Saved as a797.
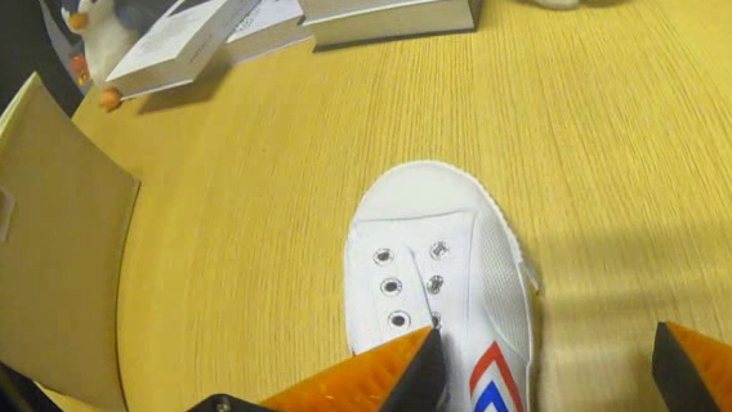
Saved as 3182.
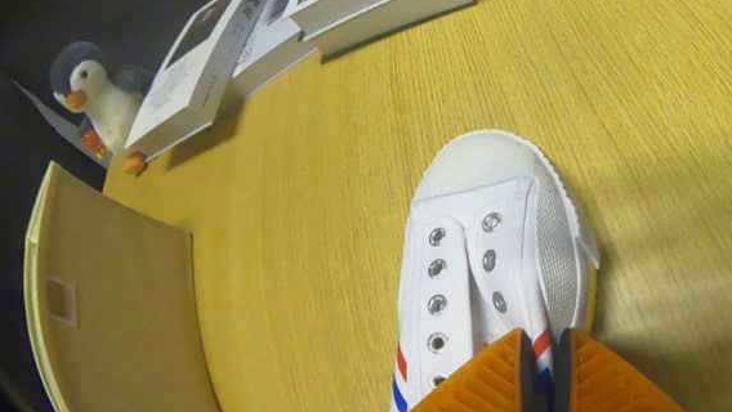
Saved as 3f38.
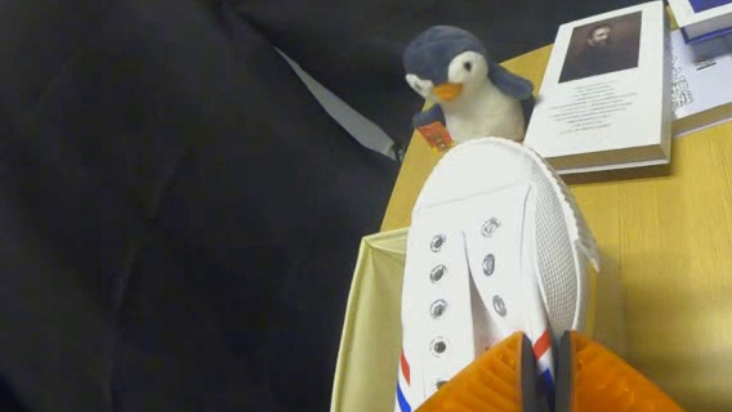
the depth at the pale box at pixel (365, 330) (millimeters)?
It's 382 millimetres away.
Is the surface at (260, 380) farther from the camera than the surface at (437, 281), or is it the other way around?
The surface at (260, 380) is the more distant one.
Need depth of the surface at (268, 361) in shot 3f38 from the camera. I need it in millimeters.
Maybe 904 millimetres.
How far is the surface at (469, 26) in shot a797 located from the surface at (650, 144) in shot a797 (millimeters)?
Roughly 195 millimetres.
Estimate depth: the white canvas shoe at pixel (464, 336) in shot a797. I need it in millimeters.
About 156 millimetres from the camera.
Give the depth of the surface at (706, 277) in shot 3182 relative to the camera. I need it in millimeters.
149 millimetres, roughly.
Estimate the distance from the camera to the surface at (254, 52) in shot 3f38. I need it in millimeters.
It's 993 millimetres away.
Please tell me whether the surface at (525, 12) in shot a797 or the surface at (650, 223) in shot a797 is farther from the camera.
That's the surface at (525, 12) in shot a797.
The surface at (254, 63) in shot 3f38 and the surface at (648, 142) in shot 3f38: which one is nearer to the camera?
The surface at (648, 142) in shot 3f38, by the look of it.
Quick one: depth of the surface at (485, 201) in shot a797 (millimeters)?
It's about 188 millimetres away.
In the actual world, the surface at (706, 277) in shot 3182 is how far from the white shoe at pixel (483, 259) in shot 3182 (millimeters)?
Approximately 111 millimetres.
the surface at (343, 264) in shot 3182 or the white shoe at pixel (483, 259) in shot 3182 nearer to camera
I'd say the white shoe at pixel (483, 259) in shot 3182.
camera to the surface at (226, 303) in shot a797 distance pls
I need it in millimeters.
Roughly 286 millimetres from the viewpoint.
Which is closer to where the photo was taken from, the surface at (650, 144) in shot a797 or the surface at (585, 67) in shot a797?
It's the surface at (650, 144) in shot a797.
